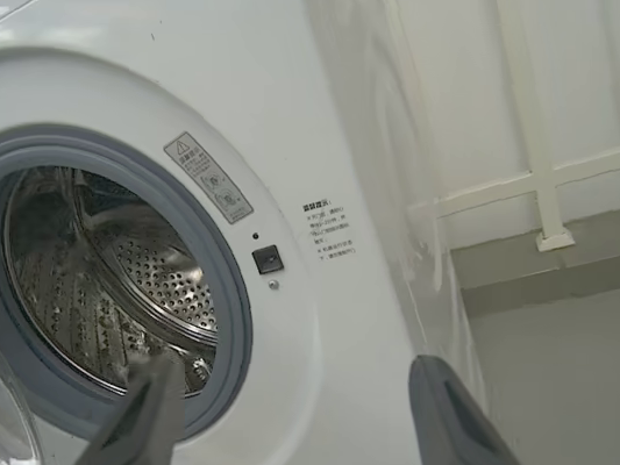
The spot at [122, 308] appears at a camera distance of 72.7 cm.
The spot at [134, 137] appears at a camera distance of 44.6 cm.
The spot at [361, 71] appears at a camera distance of 47.7 cm.
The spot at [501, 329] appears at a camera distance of 110.7 cm.
